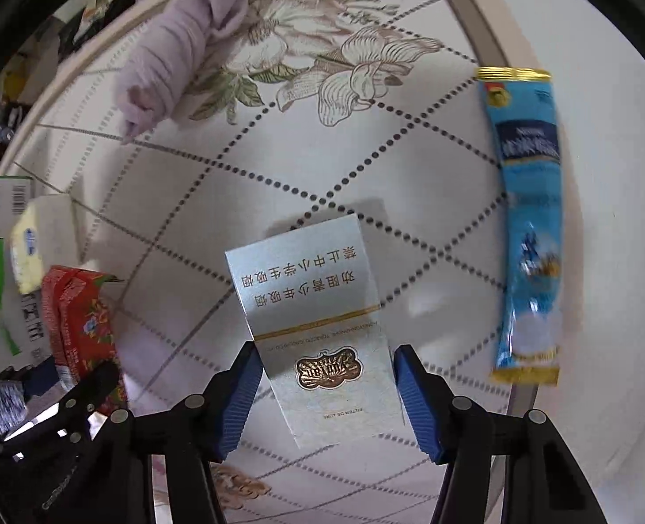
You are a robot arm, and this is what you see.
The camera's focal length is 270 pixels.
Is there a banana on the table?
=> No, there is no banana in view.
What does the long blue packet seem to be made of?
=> Shiny plastic or foil
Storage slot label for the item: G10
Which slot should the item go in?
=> The item should go in slot G10.
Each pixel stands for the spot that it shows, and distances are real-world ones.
how far between pixel (x=179, y=230) and pixel (x=246, y=365)
A rough figure will do. Reply in plain English.
=> The actual distance between pixel (x=179, y=230) and pixel (x=246, y=365) is close to 82 mm.
dist pixel (x=295, y=248) to pixel (x=376, y=74)? A rough figure will do. Reply in plain English.
=> The distance of pixel (x=295, y=248) from pixel (x=376, y=74) is about 94 mm.
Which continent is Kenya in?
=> Kenya is in Africa.
Could you tell me how far apart the blue sachet at (x=529, y=226) and the cigarette box at (x=316, y=323) really are? A rough figure will do. Reply in plain English.
=> A string stretched from the blue sachet at (x=529, y=226) to the cigarette box at (x=316, y=323) would measure 111 mm.
i need the depth for the cigarette box at (x=316, y=323)
A rough figure will do. Reply in plain English.
=> Looking through the camera, the cigarette box at (x=316, y=323) is about 111 mm away.
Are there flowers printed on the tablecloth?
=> Yes, there are flowers printed on it.
